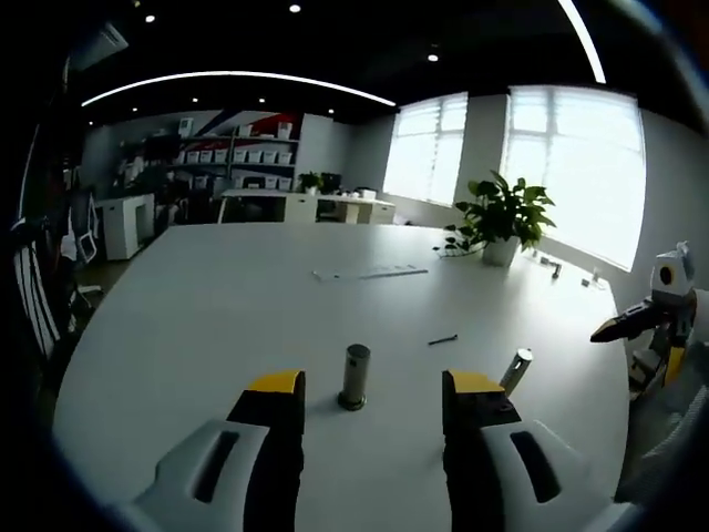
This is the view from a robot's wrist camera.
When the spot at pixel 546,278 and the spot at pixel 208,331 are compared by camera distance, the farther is the spot at pixel 546,278.
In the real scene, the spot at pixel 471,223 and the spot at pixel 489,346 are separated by 58.7 cm, point to point.
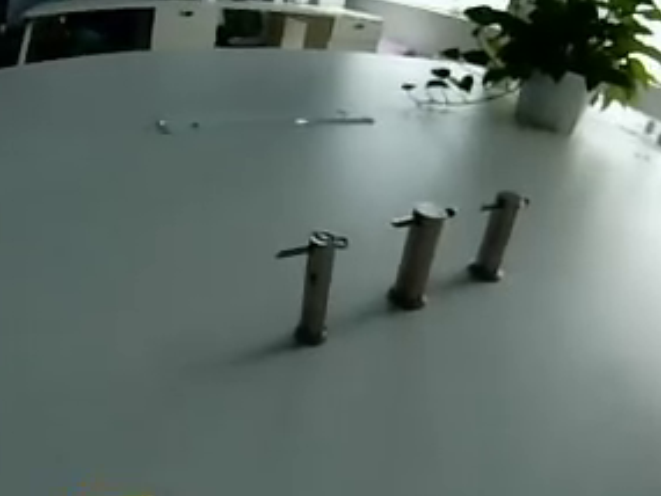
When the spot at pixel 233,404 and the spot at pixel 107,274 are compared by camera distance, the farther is the spot at pixel 107,274.
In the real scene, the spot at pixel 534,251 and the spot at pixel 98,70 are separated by 80.6 cm, point to point.
